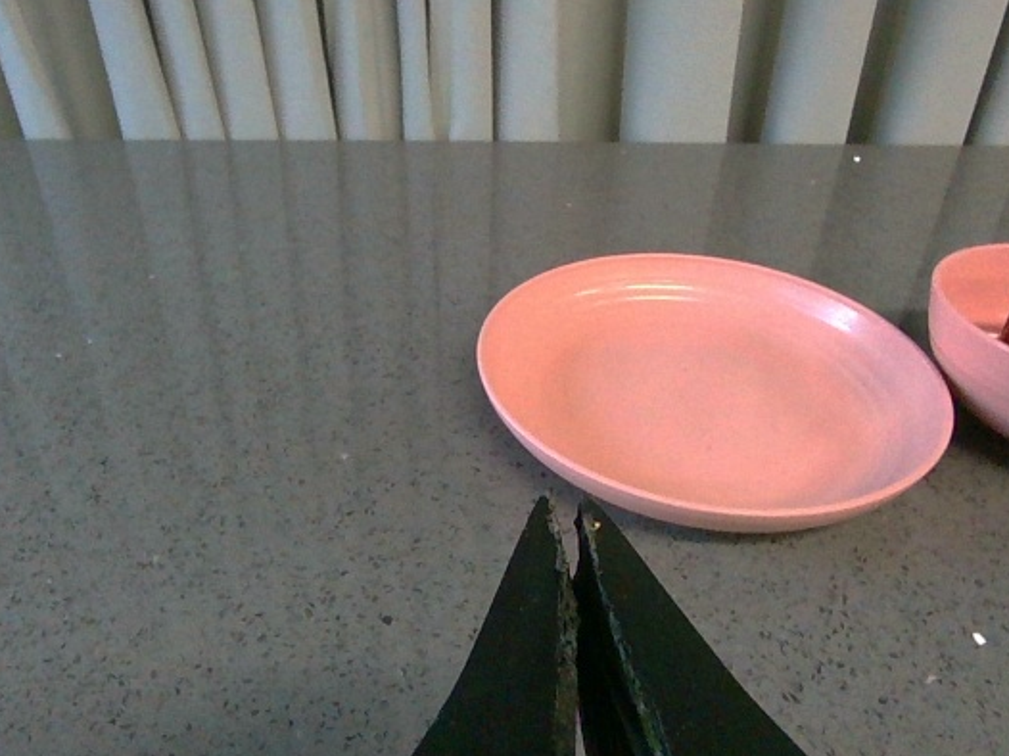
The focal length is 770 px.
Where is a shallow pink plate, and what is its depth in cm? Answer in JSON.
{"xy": [708, 392], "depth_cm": 34.4}
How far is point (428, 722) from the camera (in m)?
0.214
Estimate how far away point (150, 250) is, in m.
0.492
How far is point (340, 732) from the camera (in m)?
0.212
